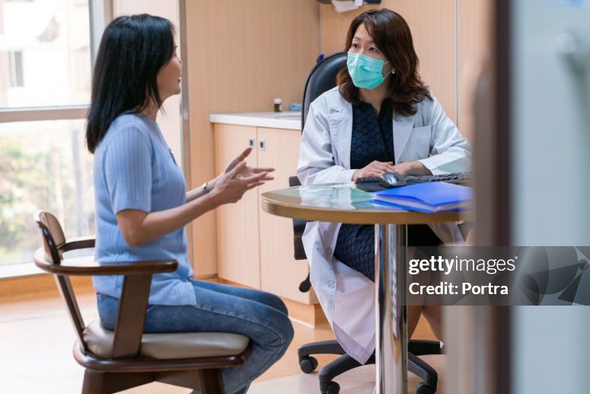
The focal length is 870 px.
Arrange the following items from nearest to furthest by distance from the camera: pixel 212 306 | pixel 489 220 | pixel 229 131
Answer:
1. pixel 489 220
2. pixel 212 306
3. pixel 229 131

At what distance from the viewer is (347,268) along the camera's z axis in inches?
104

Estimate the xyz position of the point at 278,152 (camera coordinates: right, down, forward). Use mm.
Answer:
(-72, -195, 3772)

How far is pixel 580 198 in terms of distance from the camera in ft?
1.56

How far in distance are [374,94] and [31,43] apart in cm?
236

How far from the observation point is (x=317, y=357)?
328 centimetres

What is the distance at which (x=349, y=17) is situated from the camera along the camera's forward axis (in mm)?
4217

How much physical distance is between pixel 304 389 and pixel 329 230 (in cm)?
62

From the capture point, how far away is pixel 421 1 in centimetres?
372

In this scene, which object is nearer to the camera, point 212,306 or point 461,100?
point 212,306

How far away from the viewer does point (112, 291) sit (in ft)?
6.68

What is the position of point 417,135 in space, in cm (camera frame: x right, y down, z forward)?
(38, -19, 270)

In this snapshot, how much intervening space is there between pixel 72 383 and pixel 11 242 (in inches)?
62.4

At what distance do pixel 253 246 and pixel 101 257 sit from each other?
6.41ft

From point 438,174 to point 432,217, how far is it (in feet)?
1.85

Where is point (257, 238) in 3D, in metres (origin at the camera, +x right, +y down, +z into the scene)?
(-0.17, 0.19, 3.94)

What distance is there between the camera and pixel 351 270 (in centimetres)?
263

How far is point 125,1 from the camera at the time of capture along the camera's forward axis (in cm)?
447

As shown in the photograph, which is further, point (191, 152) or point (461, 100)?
point (191, 152)

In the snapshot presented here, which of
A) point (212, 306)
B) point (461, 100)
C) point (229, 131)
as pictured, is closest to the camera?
point (212, 306)

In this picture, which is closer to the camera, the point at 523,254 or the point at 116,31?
the point at 523,254

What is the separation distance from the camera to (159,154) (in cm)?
204

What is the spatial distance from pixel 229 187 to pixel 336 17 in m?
2.52
